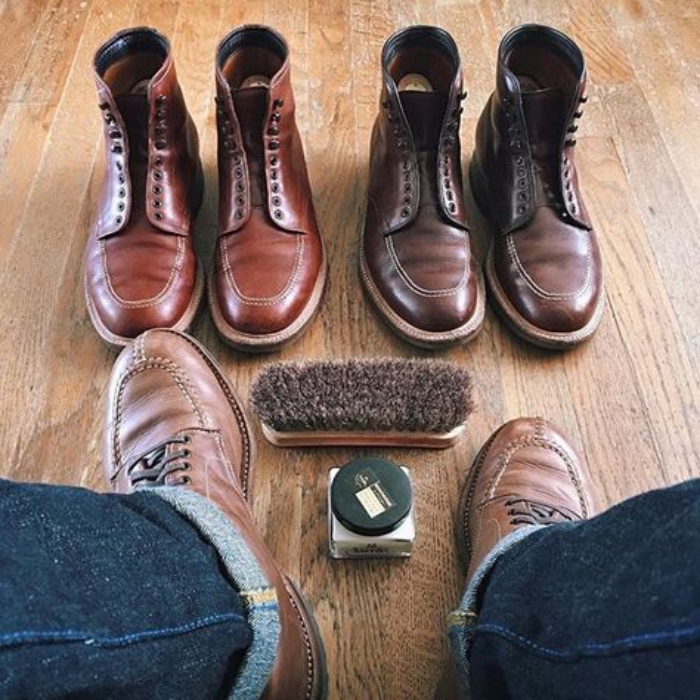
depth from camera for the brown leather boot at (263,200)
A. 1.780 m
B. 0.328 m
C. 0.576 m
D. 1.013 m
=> D
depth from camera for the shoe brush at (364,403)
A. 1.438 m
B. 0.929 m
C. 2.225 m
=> B
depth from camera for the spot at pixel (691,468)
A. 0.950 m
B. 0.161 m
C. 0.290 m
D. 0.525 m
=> A
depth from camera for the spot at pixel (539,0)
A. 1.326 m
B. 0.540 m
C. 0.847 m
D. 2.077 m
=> A
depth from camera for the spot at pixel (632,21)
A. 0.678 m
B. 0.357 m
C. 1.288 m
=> C
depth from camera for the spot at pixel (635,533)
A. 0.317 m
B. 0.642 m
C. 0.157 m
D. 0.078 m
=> B
